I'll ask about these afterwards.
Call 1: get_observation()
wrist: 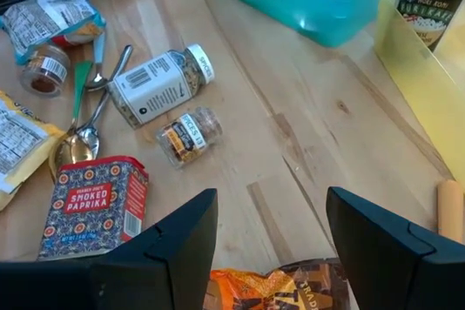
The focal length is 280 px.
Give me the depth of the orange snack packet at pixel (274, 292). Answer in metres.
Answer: 0.205
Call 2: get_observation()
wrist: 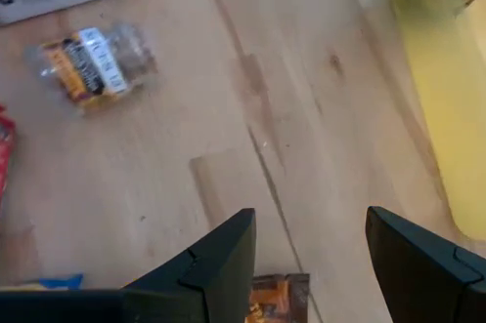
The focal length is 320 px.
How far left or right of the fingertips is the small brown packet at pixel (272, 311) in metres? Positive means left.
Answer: +0.019
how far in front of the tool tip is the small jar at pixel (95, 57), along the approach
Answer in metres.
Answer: 0.078
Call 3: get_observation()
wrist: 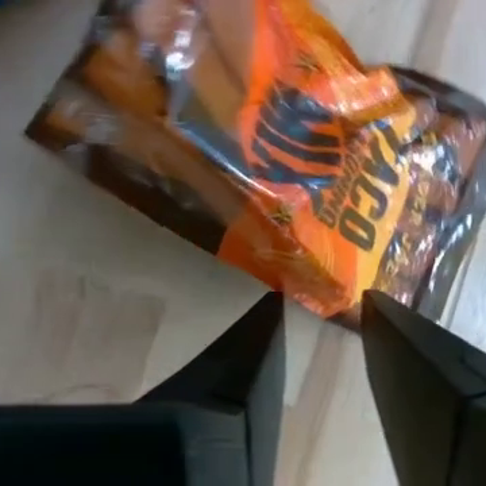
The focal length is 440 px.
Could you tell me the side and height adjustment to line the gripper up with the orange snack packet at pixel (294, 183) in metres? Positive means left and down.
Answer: [+0.010, -0.034]
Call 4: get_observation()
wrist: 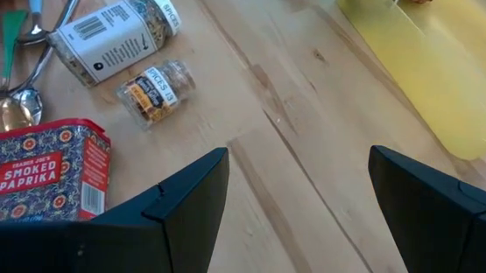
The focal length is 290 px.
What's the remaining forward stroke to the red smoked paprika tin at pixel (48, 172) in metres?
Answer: 0.059
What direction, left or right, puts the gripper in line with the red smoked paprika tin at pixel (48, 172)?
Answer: left
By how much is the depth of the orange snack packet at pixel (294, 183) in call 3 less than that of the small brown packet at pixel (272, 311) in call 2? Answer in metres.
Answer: 0.085
